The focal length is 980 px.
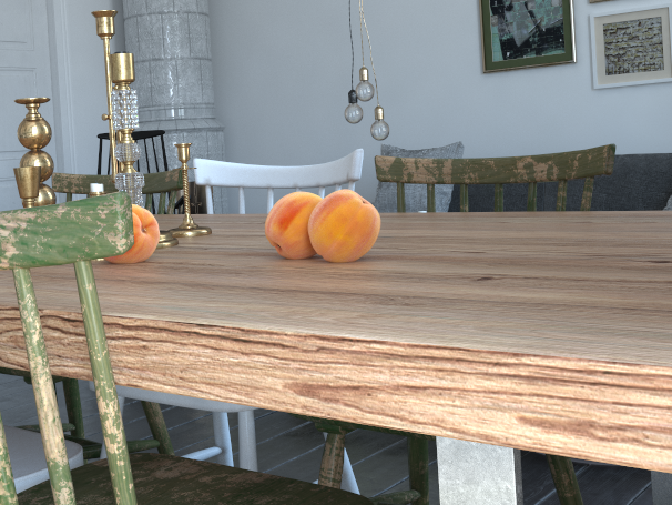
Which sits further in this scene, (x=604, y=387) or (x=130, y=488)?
(x=130, y=488)

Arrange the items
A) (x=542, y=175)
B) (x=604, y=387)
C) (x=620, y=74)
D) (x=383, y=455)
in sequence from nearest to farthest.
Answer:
(x=604, y=387), (x=542, y=175), (x=383, y=455), (x=620, y=74)

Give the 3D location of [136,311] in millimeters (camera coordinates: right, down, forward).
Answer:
(-175, 52, 854)

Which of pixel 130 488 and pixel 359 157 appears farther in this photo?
pixel 359 157

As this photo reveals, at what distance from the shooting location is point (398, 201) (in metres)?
1.89

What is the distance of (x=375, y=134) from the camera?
3771 millimetres

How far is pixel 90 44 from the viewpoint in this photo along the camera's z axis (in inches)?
261

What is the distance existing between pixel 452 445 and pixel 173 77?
19.2 ft

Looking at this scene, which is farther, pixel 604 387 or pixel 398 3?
pixel 398 3

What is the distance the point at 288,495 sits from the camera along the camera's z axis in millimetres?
1185

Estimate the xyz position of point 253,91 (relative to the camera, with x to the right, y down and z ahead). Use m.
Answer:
(-0.58, -1.13, 6.80)

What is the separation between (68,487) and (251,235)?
0.79 meters

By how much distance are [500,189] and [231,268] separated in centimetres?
79

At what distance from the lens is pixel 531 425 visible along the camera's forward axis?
63cm

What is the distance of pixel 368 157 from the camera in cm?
631

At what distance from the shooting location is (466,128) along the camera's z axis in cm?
589

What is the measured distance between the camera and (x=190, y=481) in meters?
1.25

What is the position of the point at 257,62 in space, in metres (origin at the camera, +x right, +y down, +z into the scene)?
(-0.55, -1.33, 6.74)

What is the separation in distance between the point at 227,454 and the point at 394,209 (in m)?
3.33

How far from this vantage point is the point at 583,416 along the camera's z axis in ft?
2.00

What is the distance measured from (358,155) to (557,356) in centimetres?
134

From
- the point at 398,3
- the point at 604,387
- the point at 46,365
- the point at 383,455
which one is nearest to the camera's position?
the point at 604,387

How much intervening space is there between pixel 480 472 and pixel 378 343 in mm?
318
